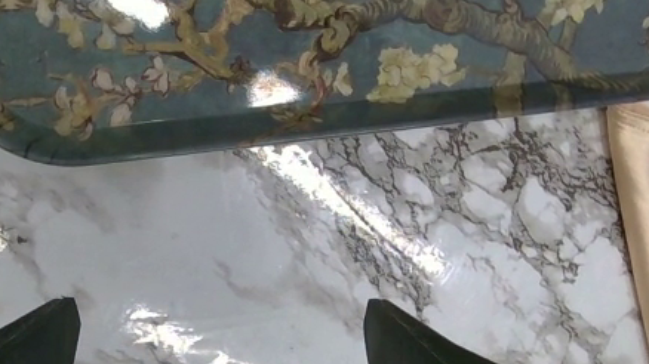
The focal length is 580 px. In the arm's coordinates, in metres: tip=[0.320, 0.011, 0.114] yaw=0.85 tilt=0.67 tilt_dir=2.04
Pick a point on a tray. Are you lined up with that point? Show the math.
Tray: at (211, 56)
Where the gripper would land if lowered vertically: (161, 227)
Gap right in the image ≈ 0.021 m
Gap up in the image ≈ 0.067 m
Image right, in the arm's axes = (cos(yaw), sin(yaw)) = (cos(0.85), sin(0.85)) = (0.660, 0.751)
Image up, in the arm's axes = (-sin(yaw), cos(yaw)) = (-0.751, 0.660)
Move = gap right × image right + gap up × image up = 0.021 × (0.660, 0.751) + 0.067 × (-0.751, 0.660) = (-0.036, 0.060) m
Target = tip + move = (0.320, 0.011) + (-0.036, 0.060) = (0.284, 0.071) m
Length of the move = √((-0.036)² + 0.060²) = 0.070 m
Lined up (within 0.02 m)? 0.070 ≥ 0.02, so no
